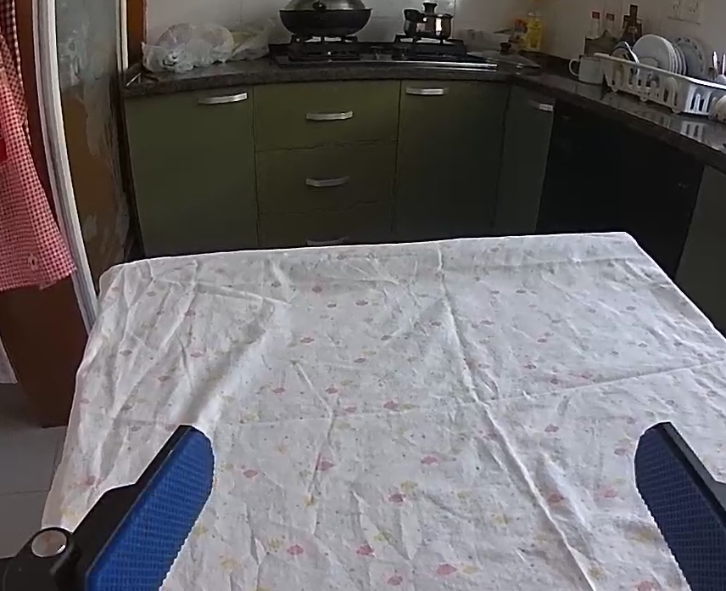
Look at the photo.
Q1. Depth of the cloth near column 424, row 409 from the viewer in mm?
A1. 385

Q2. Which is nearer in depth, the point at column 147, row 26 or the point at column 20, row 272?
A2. point at column 20, row 272

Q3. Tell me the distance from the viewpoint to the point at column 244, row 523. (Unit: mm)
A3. 296

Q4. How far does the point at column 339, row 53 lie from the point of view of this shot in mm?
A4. 1681

